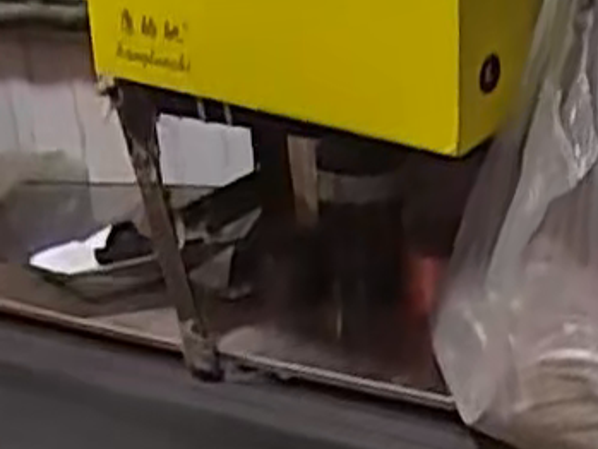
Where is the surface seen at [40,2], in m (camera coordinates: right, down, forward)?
(-0.274, -0.235, 1.230)

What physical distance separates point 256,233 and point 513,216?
0.540 m

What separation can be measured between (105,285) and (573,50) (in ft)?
1.910

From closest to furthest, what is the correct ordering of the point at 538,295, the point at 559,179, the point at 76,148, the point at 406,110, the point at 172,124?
the point at 559,179 → the point at 538,295 → the point at 172,124 → the point at 406,110 → the point at 76,148

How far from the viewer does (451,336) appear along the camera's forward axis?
0.888 m

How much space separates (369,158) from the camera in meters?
1.040

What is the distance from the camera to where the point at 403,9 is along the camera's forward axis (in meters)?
0.866

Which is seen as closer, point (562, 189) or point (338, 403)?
point (562, 189)

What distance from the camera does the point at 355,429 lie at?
0.983 metres

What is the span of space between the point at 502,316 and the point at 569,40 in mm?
186

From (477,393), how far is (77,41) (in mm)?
575

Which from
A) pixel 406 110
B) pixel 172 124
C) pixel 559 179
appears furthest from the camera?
pixel 406 110

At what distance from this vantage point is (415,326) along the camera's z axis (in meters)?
1.076

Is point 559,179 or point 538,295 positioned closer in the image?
point 559,179

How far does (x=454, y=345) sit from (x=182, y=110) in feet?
0.911

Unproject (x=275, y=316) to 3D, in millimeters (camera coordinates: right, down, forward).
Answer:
(-22, 85, 1085)

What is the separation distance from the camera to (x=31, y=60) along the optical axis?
129.3 cm

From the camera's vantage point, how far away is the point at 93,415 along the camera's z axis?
3.472 ft

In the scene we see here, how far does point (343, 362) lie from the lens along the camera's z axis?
3.317 feet

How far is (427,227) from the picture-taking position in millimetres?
1152

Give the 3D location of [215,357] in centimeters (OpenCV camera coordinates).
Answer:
(-7.6, 12.0, 105.5)

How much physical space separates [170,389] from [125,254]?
0.514 ft

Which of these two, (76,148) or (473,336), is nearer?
(473,336)
